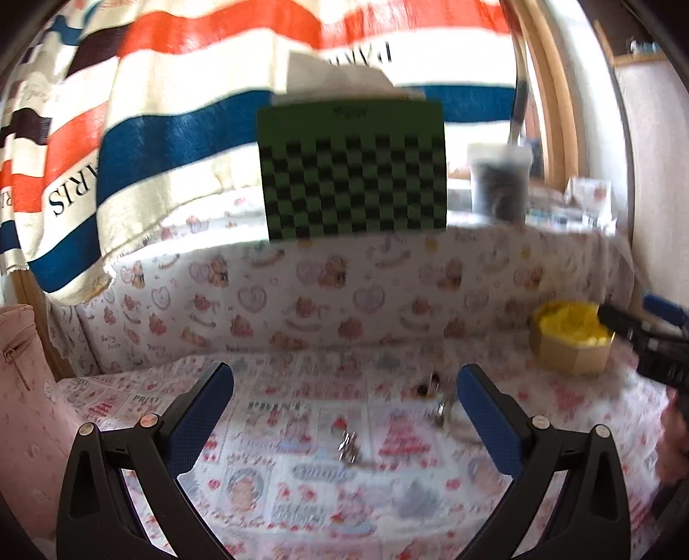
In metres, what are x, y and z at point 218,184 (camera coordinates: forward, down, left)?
(0.238, -0.107, 0.128)

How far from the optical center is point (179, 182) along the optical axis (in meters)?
0.217

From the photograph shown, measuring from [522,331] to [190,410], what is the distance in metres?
0.377

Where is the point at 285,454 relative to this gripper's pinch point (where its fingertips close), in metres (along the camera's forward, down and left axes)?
(0.039, 0.093, 0.044)

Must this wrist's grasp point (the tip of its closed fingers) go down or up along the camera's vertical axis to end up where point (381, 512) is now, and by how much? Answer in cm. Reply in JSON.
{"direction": "down", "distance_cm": 10.8}

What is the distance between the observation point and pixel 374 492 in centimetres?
13.8

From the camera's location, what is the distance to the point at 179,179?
0.709ft

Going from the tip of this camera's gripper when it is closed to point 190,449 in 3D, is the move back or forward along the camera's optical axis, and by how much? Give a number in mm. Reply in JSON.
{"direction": "back", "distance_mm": 68}

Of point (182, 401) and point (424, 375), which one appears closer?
point (182, 401)

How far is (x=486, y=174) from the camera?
0.267 metres

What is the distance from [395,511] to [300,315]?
22.1 cm

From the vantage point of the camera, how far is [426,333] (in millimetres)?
308

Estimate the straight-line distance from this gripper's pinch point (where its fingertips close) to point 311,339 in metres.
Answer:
0.182

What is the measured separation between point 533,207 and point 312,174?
36.8cm

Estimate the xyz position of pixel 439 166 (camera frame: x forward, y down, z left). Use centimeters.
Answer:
(21.5, -11.2, -9.0)

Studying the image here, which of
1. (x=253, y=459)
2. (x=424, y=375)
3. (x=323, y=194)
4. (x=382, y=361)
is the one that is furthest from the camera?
(x=382, y=361)

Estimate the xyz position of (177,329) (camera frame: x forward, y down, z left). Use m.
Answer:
(0.299, 0.055, 0.220)

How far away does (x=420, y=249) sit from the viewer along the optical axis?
0.268 m

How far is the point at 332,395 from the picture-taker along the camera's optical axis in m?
0.234

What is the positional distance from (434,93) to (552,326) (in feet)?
1.097

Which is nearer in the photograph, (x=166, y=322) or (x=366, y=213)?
(x=366, y=213)

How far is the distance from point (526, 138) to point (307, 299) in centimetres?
56.4

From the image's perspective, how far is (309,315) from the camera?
0.294 meters

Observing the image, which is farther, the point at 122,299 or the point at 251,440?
the point at 122,299

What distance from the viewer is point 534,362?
9.46 inches

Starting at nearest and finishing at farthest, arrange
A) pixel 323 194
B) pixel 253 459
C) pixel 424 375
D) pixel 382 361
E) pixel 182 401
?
pixel 182 401, pixel 253 459, pixel 323 194, pixel 424 375, pixel 382 361

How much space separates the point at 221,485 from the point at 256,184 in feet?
0.878
